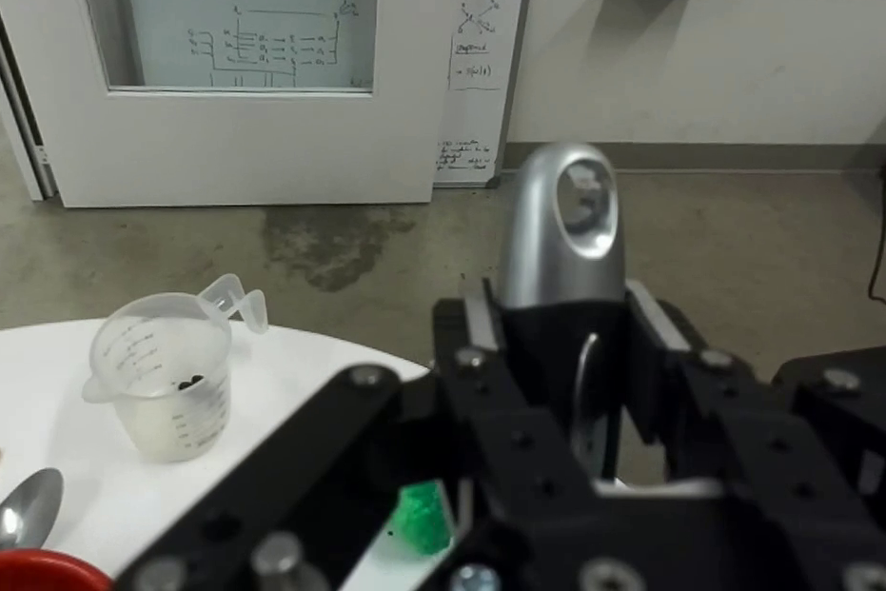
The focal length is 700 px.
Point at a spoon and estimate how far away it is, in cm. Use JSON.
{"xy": [20, 522], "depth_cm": 42.0}
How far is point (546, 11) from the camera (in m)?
1.76
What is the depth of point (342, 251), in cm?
178.4
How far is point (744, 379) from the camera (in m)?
0.12
